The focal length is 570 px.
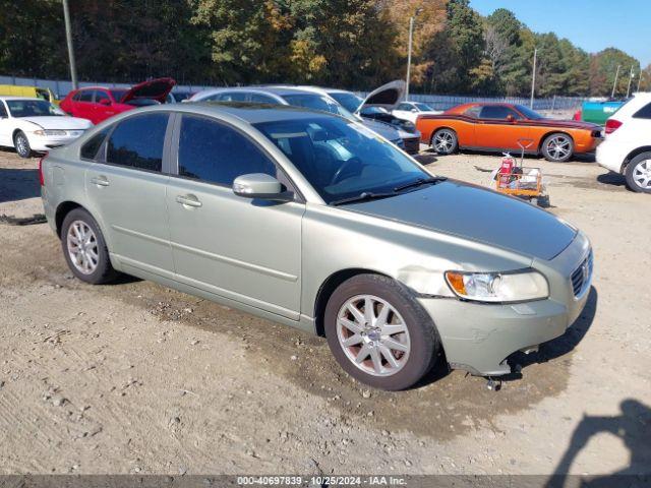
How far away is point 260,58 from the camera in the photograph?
142ft

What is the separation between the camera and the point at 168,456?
2818 millimetres

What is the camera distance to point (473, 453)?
2871mm

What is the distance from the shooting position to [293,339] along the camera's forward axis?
13.4ft

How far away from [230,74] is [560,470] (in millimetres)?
42858

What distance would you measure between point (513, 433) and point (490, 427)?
0.39 feet

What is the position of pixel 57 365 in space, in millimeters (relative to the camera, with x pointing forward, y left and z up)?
(3672, 1741, -790)

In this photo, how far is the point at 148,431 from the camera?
3.01 meters

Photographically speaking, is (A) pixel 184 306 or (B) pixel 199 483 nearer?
(B) pixel 199 483

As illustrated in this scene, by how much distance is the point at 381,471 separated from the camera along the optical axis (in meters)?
2.73

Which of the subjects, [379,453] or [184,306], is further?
[184,306]

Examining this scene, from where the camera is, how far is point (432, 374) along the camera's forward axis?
3594 mm

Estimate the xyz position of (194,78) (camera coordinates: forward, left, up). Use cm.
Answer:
(4150, 960, 1214)

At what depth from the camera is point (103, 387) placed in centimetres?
342

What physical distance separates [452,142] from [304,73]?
1330 inches

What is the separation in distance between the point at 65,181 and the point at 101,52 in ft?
120

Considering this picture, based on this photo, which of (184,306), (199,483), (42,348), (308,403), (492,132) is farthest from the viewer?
(492,132)

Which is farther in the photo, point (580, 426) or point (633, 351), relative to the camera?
point (633, 351)

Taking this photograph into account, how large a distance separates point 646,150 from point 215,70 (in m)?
36.6

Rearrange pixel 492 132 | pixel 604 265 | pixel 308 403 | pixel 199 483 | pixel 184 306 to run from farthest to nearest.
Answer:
pixel 492 132 → pixel 604 265 → pixel 184 306 → pixel 308 403 → pixel 199 483

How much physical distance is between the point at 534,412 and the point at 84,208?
3835mm

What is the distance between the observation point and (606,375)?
361cm

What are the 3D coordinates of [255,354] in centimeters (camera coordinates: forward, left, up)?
(384, 47, -75)
